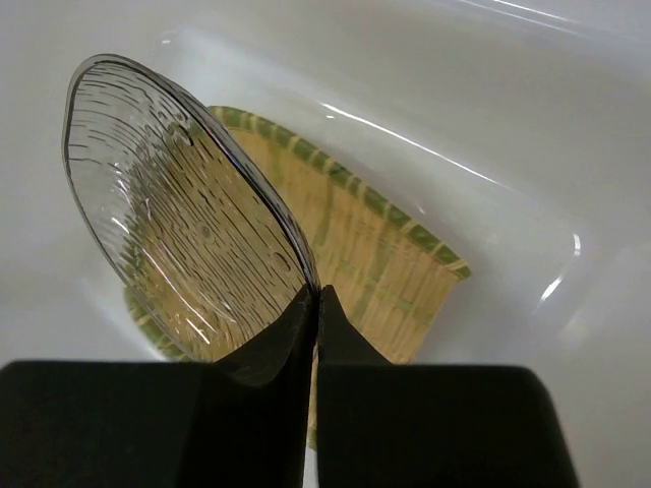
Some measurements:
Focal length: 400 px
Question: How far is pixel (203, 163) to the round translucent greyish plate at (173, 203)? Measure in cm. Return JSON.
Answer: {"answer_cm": 2.8}

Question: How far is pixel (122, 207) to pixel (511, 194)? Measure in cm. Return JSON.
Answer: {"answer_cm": 19.5}

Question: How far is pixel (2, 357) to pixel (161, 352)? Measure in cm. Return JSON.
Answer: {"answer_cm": 23.7}

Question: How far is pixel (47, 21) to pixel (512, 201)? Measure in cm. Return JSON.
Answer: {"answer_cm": 43.3}

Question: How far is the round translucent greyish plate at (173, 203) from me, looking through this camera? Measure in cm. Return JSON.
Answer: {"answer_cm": 18.1}

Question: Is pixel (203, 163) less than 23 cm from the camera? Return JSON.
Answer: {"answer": true}

